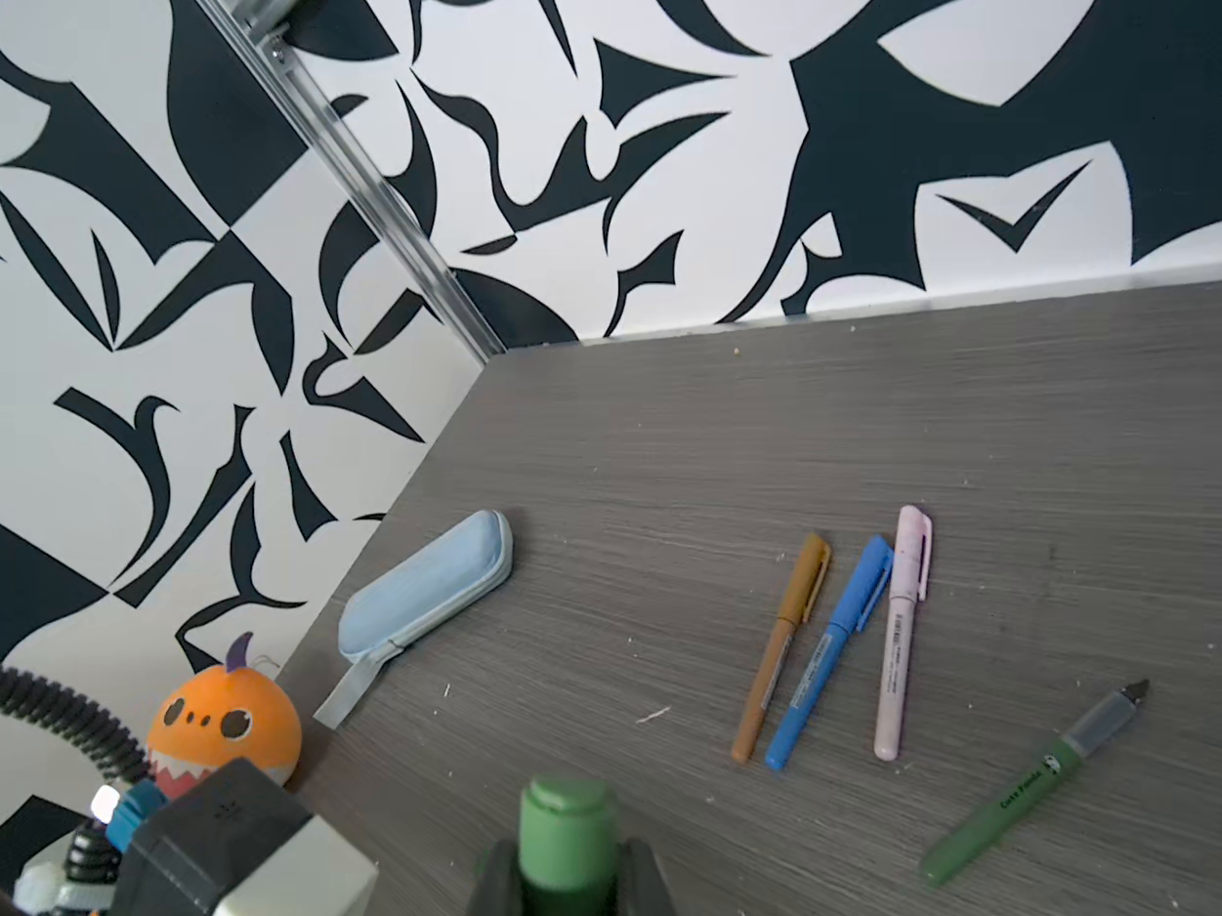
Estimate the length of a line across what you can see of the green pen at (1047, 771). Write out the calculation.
Actual size ≈ 12.4 cm
Endpoints: (924, 879), (1149, 684)
Size in the image = sqrt((1149 - 924)^2 + (879 - 684)^2) = 298 px
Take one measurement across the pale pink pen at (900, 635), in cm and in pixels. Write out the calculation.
Actual size ≈ 13.6 cm
Endpoints: (883, 760), (918, 508)
Size in the image = sqrt((918 - 883)^2 + (760 - 508)^2) = 254 px
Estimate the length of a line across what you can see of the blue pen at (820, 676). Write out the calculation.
Actual size ≈ 13.6 cm
Endpoints: (776, 769), (886, 543)
Size in the image = sqrt((886 - 776)^2 + (769 - 543)^2) = 251 px
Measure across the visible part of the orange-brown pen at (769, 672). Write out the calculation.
Actual size ≈ 13.4 cm
Endpoints: (735, 760), (822, 539)
Size in the image = sqrt((822 - 735)^2 + (760 - 539)^2) = 238 px
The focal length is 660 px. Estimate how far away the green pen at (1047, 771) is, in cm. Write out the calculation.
Distance = focal length * actual size / size in the image = 660 * 12.4 / 298 = 27.5 cm
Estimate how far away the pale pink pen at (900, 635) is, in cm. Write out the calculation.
Distance = focal length * actual size / size in the image = 660 * 13.6 / 254 = 35.3 cm
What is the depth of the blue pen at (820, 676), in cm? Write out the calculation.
Distance = focal length * actual size / size in the image = 660 * 13.6 / 251 = 35.8 cm
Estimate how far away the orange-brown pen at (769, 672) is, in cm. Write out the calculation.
Distance = focal length * actual size / size in the image = 660 * 13.4 / 238 = 37.2 cm
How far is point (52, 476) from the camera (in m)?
0.581
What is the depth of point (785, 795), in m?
0.339
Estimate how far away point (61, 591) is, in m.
0.594
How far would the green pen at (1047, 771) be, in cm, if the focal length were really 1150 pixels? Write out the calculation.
Distance = focal length * actual size / size in the image = 1150 * 12.4 / 298 = 47.9 cm
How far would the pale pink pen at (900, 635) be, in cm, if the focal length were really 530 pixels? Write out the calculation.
Distance = focal length * actual size / size in the image = 530 * 13.6 / 254 = 28.4 cm
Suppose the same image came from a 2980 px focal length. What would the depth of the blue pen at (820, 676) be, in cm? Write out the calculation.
Distance = focal length * actual size / size in the image = 2980 * 13.6 / 251 = 161.5 cm
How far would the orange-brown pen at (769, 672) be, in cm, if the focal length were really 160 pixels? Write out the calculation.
Distance = focal length * actual size / size in the image = 160 * 13.4 / 238 = 9.0 cm
